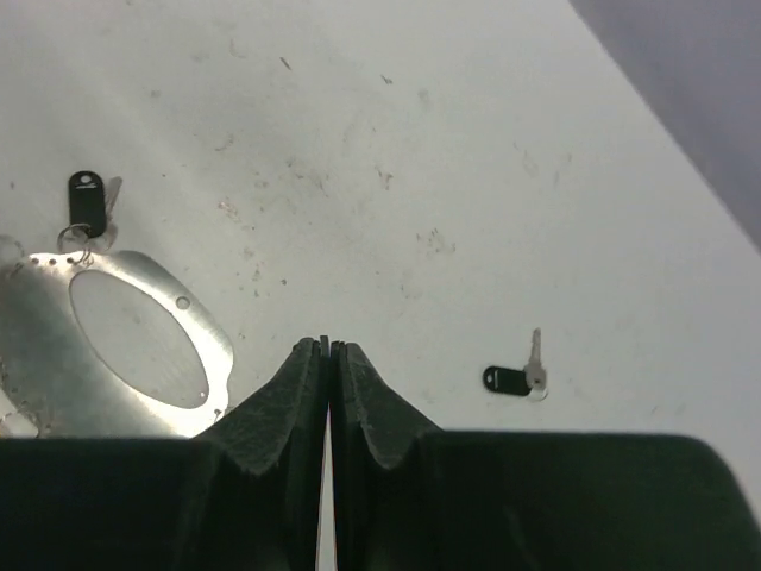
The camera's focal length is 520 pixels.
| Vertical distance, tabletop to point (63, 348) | 0 mm |
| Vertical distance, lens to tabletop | 354 mm |
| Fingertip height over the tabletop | 214 mm |
